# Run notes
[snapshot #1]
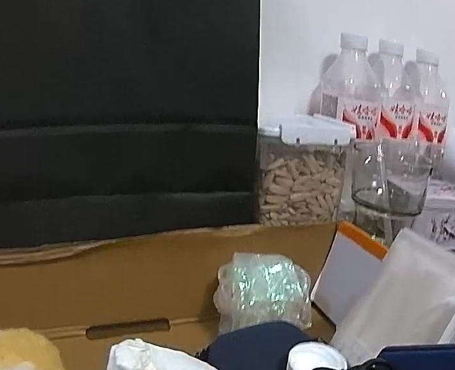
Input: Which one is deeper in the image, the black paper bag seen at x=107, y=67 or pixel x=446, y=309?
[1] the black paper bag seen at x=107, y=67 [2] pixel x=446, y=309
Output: [1]
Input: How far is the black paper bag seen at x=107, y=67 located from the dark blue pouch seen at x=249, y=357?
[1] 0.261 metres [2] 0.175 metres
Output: [1]
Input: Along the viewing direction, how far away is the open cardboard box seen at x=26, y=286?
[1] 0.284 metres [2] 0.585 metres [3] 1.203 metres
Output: [1]
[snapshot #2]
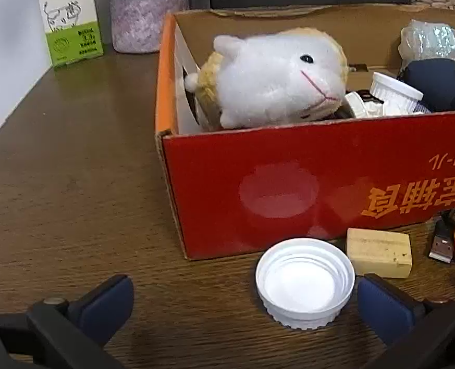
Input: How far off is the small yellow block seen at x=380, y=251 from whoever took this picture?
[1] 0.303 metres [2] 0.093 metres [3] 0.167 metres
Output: [3]
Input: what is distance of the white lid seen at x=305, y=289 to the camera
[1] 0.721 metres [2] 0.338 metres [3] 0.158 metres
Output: [3]
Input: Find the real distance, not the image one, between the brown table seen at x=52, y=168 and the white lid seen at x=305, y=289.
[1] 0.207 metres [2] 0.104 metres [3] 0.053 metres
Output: [1]
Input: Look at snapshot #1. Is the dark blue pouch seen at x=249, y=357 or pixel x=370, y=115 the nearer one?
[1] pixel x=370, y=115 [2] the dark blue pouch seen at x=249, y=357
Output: [2]
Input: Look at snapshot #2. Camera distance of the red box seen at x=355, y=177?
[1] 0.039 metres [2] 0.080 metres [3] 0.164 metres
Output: [3]
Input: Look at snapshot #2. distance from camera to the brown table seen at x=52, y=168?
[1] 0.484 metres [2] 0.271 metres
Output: [2]
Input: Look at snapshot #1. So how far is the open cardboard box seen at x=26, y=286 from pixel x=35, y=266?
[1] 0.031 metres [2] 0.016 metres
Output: [2]
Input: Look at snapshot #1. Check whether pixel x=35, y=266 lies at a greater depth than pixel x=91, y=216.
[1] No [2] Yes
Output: [1]
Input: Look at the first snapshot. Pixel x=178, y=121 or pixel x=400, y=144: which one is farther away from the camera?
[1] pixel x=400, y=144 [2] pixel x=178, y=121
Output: [1]
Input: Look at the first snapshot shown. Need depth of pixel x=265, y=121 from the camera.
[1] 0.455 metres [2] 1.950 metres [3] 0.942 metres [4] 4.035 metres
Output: [1]
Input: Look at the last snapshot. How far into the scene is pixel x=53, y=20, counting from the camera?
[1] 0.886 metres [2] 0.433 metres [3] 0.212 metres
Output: [2]
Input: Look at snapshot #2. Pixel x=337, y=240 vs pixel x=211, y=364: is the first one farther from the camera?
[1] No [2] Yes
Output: [2]
